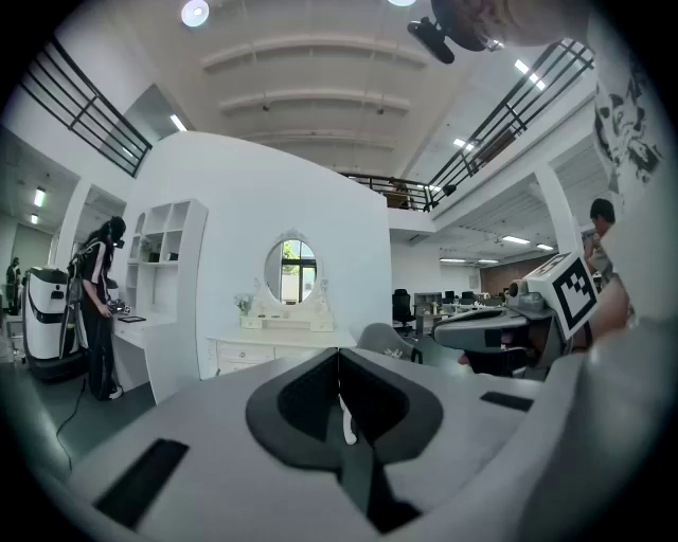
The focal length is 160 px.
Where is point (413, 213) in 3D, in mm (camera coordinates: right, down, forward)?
(1717, -1365, 3446)

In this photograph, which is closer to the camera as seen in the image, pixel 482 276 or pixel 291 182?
pixel 291 182

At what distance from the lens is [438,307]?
4.33m

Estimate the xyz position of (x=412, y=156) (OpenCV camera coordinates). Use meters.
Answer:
(2.127, -3.408, 3.890)

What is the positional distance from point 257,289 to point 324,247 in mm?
695

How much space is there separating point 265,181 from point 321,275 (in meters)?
1.17

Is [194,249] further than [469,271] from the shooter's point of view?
No

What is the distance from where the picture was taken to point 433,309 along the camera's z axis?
4.25 meters

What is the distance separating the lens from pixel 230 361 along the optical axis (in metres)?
0.82

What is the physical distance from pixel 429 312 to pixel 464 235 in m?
2.38

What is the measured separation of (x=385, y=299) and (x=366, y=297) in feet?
0.63

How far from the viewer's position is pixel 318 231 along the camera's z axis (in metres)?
1.43

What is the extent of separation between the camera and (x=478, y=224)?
3.09m

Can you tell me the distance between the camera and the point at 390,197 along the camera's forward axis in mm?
3646

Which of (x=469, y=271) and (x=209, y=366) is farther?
(x=469, y=271)

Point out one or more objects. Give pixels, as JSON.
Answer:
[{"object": "person", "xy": [99, 308]}]

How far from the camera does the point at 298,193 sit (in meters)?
1.47

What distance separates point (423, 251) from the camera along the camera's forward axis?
4542 mm
